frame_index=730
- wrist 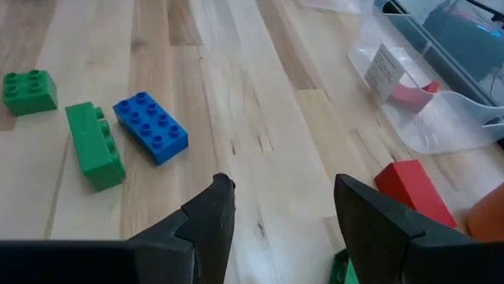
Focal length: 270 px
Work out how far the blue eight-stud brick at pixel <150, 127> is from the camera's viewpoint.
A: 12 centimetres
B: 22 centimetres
B
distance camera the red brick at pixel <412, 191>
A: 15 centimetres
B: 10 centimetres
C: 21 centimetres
C
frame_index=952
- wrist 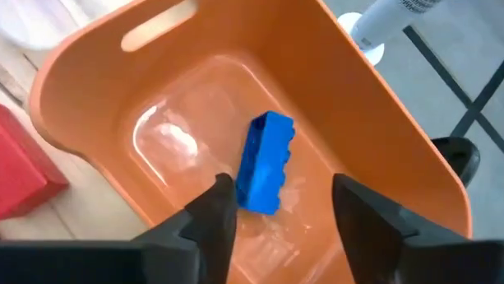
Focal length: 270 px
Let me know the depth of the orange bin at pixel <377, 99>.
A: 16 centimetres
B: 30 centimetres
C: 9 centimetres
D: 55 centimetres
A
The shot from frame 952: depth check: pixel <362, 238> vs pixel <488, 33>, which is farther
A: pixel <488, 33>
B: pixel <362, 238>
A
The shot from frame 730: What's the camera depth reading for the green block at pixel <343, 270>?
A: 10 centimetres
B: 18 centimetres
B
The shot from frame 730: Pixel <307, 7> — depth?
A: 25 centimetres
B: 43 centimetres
B
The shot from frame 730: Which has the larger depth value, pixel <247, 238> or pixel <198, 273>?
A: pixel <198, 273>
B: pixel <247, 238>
B
